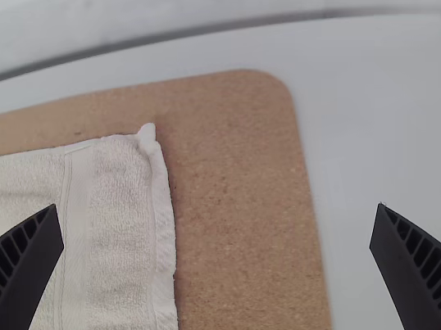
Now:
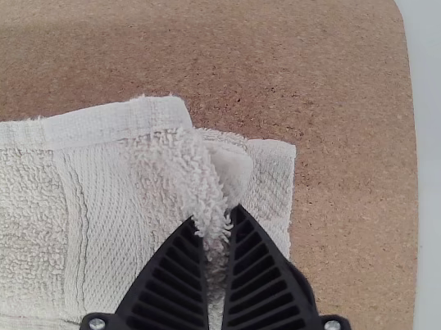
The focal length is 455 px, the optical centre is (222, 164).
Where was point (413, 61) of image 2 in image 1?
[305, 129]
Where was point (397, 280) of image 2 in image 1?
[306, 285]
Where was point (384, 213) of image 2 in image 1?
[287, 241]
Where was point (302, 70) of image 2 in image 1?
[217, 159]
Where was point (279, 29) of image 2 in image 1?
[200, 135]
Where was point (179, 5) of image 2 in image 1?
[133, 134]
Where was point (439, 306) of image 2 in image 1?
[350, 299]
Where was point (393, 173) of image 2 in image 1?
[292, 212]
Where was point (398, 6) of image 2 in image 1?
[292, 89]
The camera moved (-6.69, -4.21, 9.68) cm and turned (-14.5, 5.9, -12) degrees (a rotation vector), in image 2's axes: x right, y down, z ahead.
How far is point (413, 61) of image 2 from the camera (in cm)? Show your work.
Match in image 1: (305, 129)
Lens distortion: too large to triangulate
Estimated depth ≈ 23.0 cm
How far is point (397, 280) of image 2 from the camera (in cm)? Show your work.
Match in image 1: (306, 285)
Lens distortion: too large to triangulate
Estimated depth ≈ 19.0 cm
